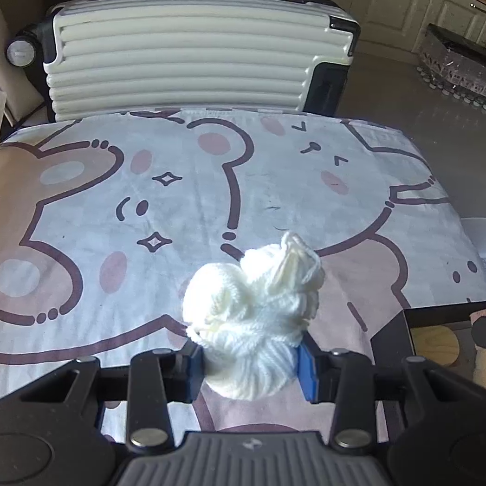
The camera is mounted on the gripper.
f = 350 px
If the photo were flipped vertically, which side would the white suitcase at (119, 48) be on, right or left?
left
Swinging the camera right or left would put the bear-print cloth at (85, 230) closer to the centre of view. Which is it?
left
